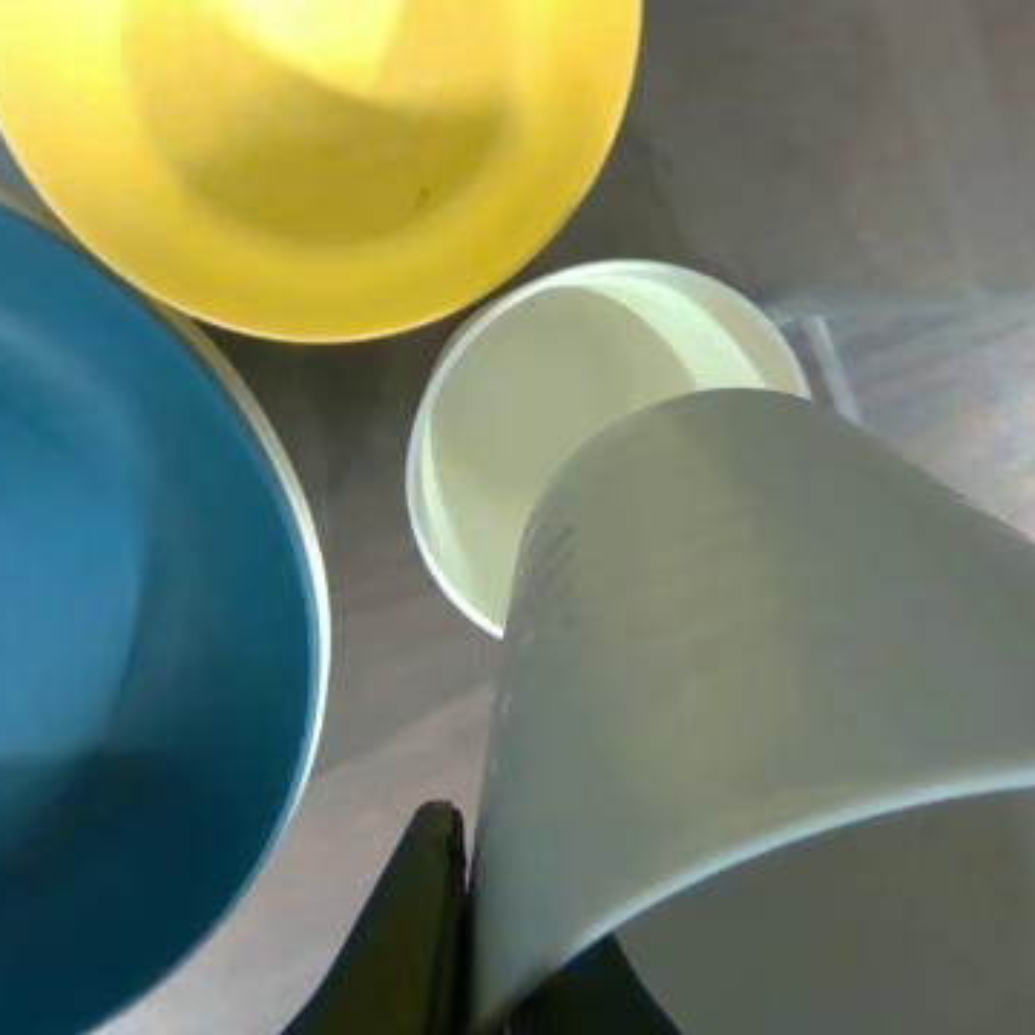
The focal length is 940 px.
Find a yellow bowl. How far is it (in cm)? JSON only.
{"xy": [311, 159], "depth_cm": 22.0}
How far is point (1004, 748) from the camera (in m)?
0.064
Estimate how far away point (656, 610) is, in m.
0.093
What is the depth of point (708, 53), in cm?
24.0
